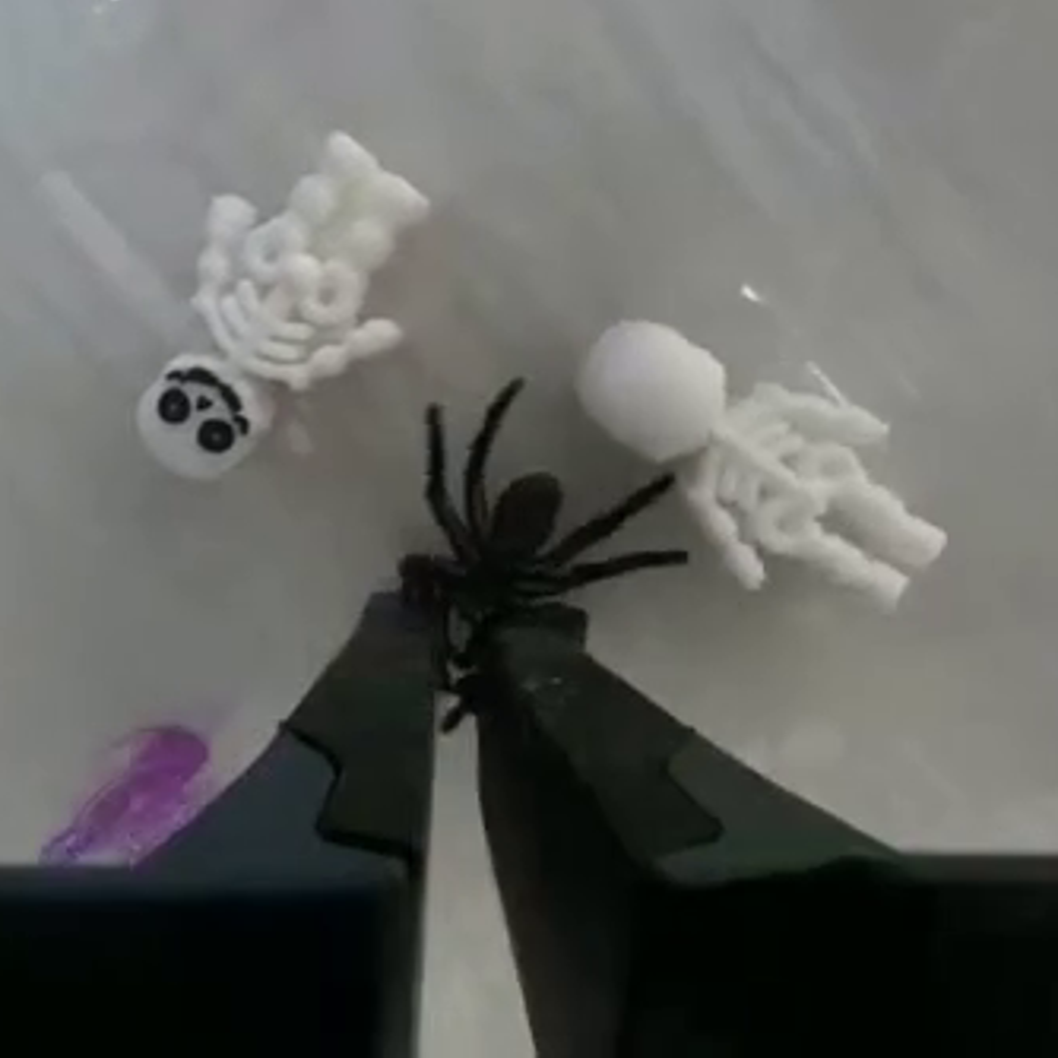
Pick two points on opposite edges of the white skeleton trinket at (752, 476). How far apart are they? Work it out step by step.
True size ~ 3.6 cm
Edge pixels: (583, 404), (936, 554)
Apparent size = sqrt((936 - 583)**2 + (554 - 404)**2) = 384 px
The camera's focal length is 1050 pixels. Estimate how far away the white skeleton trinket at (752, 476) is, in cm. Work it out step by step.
Depth = focal length * true size / apparent size = 1050 * 3.6 / 384 = 9.8 cm
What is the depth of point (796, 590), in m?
0.104
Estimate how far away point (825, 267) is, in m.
0.098
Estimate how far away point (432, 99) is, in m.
0.099
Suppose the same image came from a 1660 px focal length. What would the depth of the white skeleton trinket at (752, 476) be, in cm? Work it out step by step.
Depth = focal length * true size / apparent size = 1660 * 3.6 / 384 = 15.6 cm
